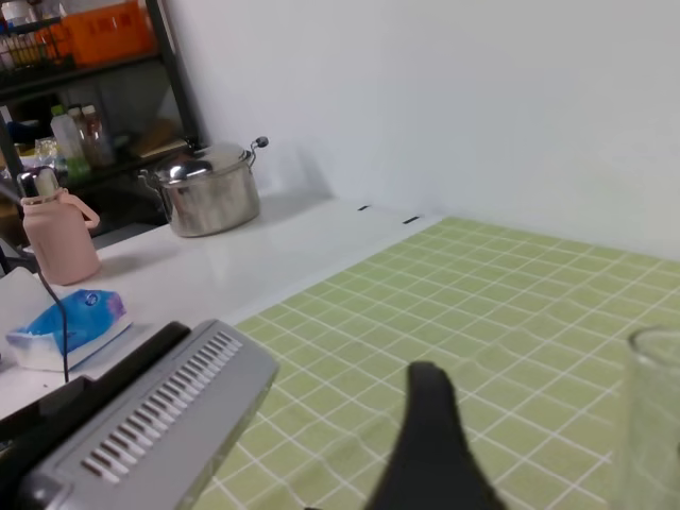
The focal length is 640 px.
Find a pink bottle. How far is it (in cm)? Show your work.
Location: (58, 234)
Edge pixels: (53, 194), (78, 282)
Size in pixels = sqrt((78 - 53)**2 + (282 - 194)**2) = 91 px
Real size ~ 16.9 cm
Depth = focal length * real size / size in pixels = 640 * 16.9 / 91 = 118.9 cm
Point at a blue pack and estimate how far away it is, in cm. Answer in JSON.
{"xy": [75, 324], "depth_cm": 91.5}
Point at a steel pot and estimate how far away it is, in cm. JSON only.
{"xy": [213, 191], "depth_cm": 132.1}
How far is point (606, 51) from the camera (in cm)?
77.3
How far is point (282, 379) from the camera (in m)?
0.714
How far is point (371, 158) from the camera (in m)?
1.247
